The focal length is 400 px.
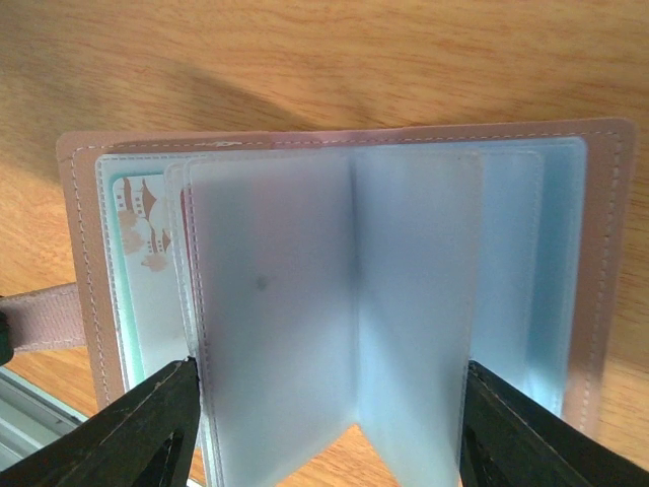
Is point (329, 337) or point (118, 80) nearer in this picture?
point (329, 337)

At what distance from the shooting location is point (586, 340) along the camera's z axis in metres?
0.111

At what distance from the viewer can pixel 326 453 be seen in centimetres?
15.6

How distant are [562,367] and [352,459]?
0.277ft

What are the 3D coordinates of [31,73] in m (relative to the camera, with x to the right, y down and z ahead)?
(-0.124, -0.072, 0.169)

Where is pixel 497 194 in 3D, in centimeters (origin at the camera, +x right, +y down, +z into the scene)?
(4.7, -1.2, 10.5)

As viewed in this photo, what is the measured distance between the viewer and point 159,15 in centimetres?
14.2

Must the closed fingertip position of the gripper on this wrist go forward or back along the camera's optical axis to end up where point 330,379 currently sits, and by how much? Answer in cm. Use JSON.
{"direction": "forward", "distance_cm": 2.8}

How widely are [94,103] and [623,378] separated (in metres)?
0.208

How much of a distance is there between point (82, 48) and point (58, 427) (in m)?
0.208

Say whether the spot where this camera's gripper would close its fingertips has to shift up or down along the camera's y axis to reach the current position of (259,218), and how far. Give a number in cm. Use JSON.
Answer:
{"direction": "up", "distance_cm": 3.9}

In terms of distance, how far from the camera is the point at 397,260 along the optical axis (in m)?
0.102

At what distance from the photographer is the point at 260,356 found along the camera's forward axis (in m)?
0.102

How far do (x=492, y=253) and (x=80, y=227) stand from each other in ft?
0.371

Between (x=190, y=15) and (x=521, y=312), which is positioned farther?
(x=190, y=15)

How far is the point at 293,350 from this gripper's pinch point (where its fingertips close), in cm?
1.7

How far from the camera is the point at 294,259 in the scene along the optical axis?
10.5 cm

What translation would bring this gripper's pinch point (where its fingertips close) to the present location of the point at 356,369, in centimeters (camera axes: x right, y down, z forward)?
(1.1, 0.9, 3.6)

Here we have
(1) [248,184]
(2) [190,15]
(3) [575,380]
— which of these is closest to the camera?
(1) [248,184]

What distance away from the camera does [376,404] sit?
12.4 centimetres

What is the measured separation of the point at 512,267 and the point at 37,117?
0.199 meters

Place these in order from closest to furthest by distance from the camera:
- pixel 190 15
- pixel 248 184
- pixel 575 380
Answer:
pixel 248 184 → pixel 575 380 → pixel 190 15

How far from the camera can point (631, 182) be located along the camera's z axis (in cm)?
10.2

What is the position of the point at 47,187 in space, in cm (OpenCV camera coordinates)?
(-12.5, -2.4, 18.0)

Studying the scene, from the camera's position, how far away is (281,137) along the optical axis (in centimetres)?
13.0

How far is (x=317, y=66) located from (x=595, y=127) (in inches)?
3.15
